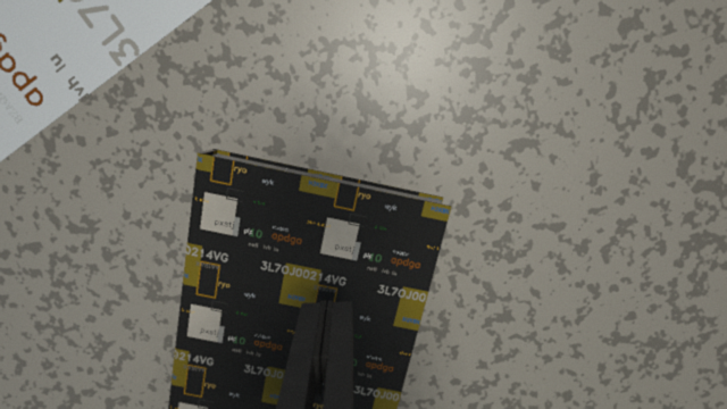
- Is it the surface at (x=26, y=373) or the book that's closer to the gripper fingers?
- The book.
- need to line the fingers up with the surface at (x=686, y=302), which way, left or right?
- Right.
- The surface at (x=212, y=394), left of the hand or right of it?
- Left.
